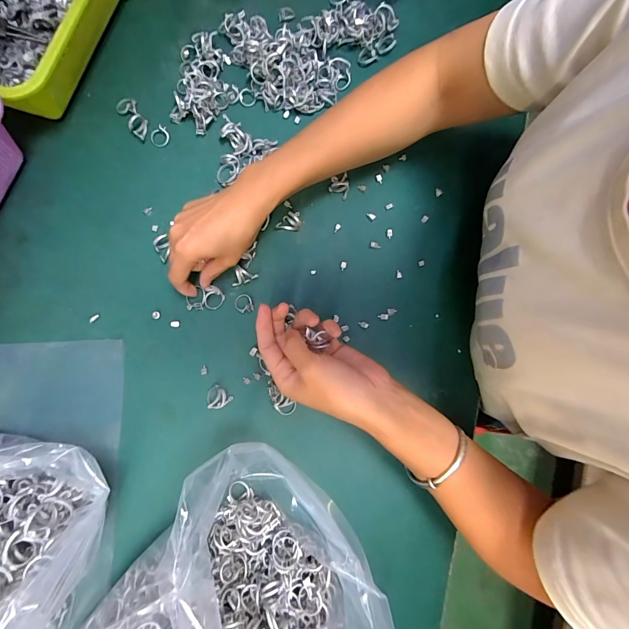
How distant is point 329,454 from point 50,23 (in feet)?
1.955

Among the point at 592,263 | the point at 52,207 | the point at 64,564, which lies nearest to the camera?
the point at 592,263

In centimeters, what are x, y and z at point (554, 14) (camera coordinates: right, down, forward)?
(15.8, -19.8, 23.0)

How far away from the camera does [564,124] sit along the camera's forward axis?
0.227m

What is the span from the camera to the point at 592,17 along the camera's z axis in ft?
0.703

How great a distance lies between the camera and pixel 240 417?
1.148ft

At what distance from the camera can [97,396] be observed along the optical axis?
35.4 centimetres

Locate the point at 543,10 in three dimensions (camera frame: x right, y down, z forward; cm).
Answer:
(15.3, -20.4, 23.3)

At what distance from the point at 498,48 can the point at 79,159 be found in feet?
1.430

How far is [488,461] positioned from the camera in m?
0.298

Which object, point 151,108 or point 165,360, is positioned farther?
point 151,108

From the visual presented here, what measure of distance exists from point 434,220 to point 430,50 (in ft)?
0.525

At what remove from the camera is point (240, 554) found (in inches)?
12.46

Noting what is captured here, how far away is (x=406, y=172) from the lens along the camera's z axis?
0.407m

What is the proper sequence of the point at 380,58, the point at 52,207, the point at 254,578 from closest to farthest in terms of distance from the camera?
the point at 254,578 < the point at 52,207 < the point at 380,58

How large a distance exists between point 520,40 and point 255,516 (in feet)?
1.399

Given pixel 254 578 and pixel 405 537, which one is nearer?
pixel 254 578

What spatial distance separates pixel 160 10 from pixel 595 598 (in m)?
0.712

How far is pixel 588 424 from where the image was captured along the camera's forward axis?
0.676ft

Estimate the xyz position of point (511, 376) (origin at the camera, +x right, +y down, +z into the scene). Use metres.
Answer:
(0.142, 0.045, 0.259)

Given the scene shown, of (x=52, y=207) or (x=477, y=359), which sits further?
(x=52, y=207)

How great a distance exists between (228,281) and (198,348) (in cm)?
7.9

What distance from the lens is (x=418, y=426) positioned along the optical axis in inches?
10.70
